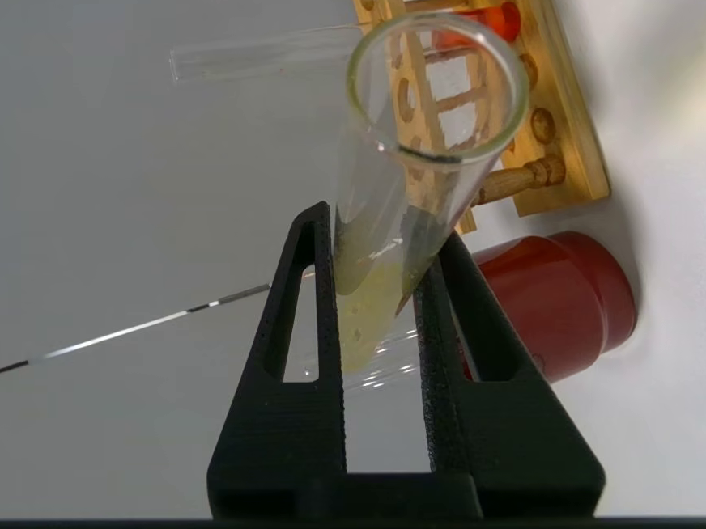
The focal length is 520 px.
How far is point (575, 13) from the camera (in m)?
0.25
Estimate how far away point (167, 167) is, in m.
0.43
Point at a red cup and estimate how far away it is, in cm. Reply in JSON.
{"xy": [556, 281], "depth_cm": 25.6}
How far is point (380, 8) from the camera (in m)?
0.25
